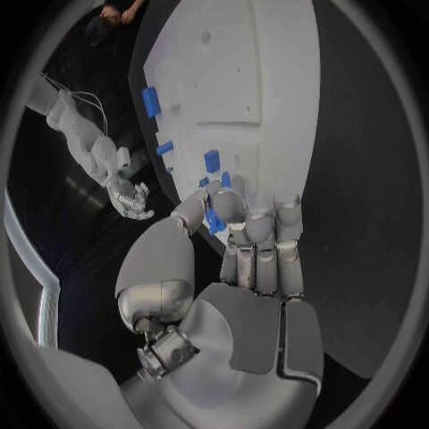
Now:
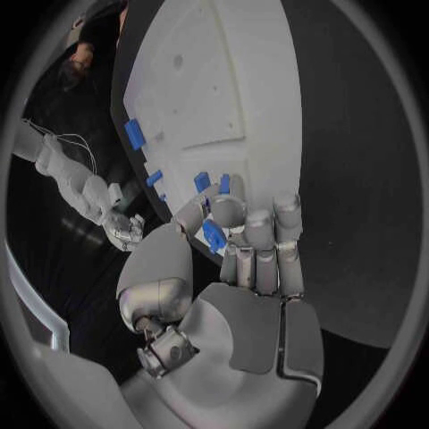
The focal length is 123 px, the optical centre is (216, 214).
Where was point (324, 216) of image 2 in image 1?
[326, 221]
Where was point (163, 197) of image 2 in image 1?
[170, 169]
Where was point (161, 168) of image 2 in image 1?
[172, 140]
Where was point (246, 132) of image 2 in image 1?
[262, 119]
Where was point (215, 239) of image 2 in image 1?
[216, 221]
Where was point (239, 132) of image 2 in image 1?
[256, 117]
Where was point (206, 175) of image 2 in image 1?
[217, 154]
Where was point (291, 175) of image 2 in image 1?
[300, 171]
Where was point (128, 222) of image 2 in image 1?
[132, 189]
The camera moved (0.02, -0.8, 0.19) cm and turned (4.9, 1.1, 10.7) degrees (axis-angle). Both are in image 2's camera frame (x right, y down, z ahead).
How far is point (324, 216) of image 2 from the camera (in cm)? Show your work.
Same point in image 1: (326, 221)
Lens distortion: too large to triangulate
Estimated depth ~ 9.1 cm
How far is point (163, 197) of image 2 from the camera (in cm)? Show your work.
Same point in image 1: (170, 169)
Lens distortion: too large to triangulate
Estimated depth ~ 31.2 cm
